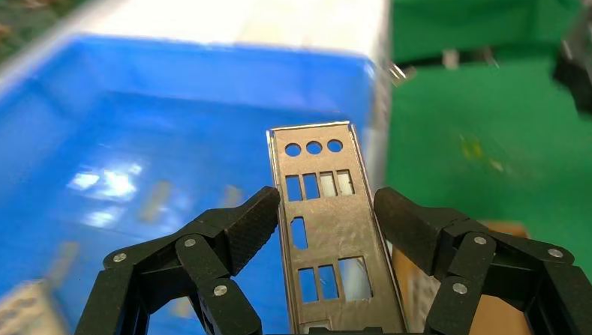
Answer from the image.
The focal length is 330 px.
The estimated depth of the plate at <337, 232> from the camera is 16 cm.
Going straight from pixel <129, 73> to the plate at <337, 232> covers 33 cm.
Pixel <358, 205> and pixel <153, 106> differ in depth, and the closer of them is pixel <358, 205>.
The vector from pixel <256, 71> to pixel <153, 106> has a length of 13 cm.
